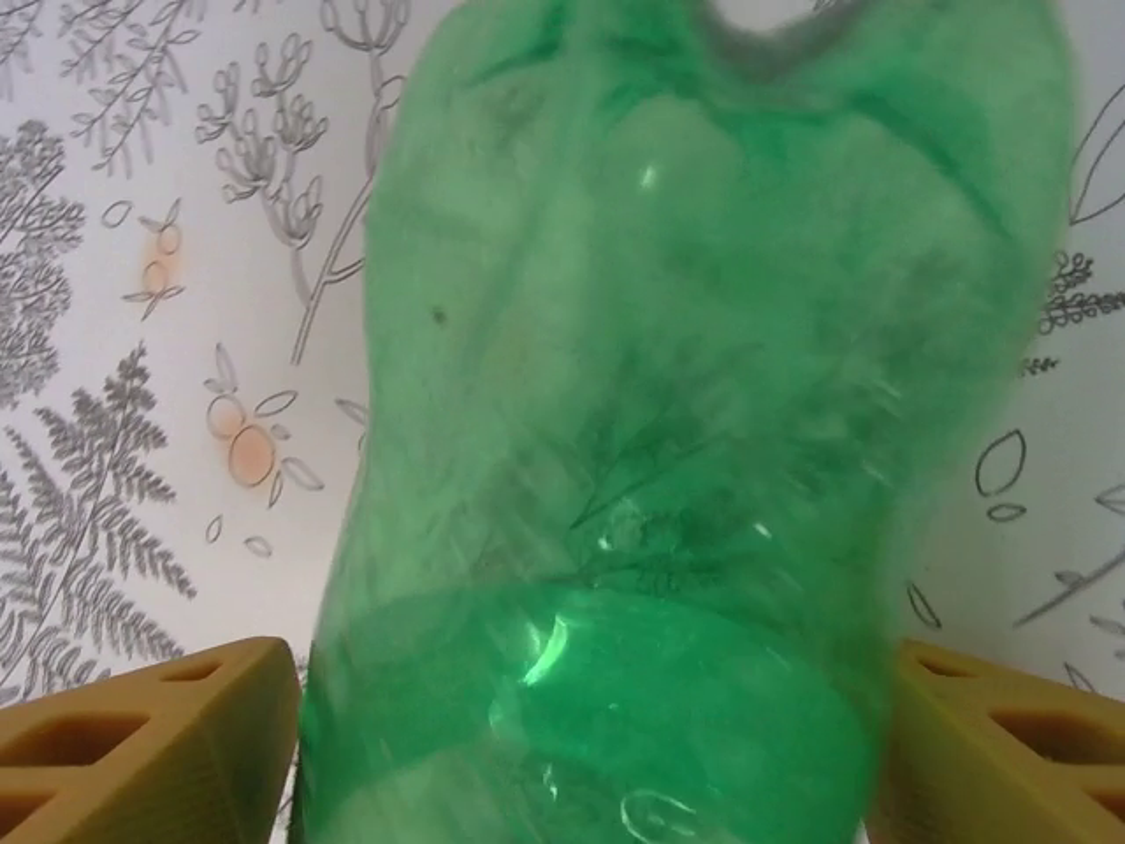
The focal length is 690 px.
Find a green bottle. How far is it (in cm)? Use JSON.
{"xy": [709, 276], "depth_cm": 9.7}
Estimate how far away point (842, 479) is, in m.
0.094
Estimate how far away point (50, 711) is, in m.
0.071
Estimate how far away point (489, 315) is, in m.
0.108
